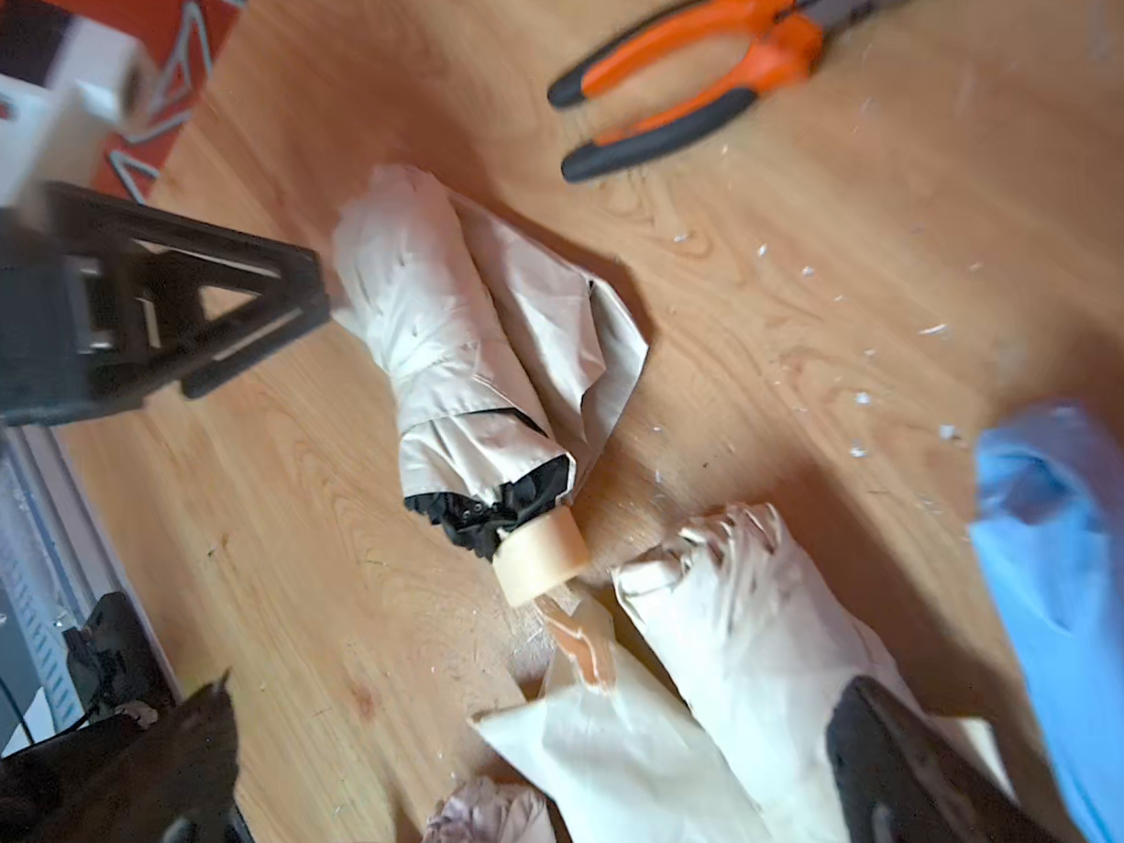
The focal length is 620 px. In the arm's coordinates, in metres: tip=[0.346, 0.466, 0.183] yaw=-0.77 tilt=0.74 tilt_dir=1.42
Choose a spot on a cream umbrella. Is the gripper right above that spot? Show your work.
Cream umbrella: pixel (456, 360)
Spot straight below the gripper: (712, 576)
Offset right in the picture ≈ -0.099 m
Offset up in the picture ≈ 0.069 m
Picture right, in the arm's axes = (cos(yaw), sin(yaw)) = (cos(-0.77), sin(-0.77)) = (0.718, -0.696)
Picture up, in the arm's axes = (-sin(yaw), cos(yaw)) = (0.696, 0.718)
Move = offset right * picture right + offset up * picture up = -0.099 * (0.718, -0.696) + 0.069 * (0.696, 0.718) = (-0.023, 0.118) m
New position = tip + move = (0.346, 0.466) + (-0.023, 0.118) = (0.323, 0.584) m
Distance to move = sqrt((-0.023)^2 + 0.118^2) = 0.120 m
Lined up (within 0.02 m)? 0.120 >= 0.02, so no
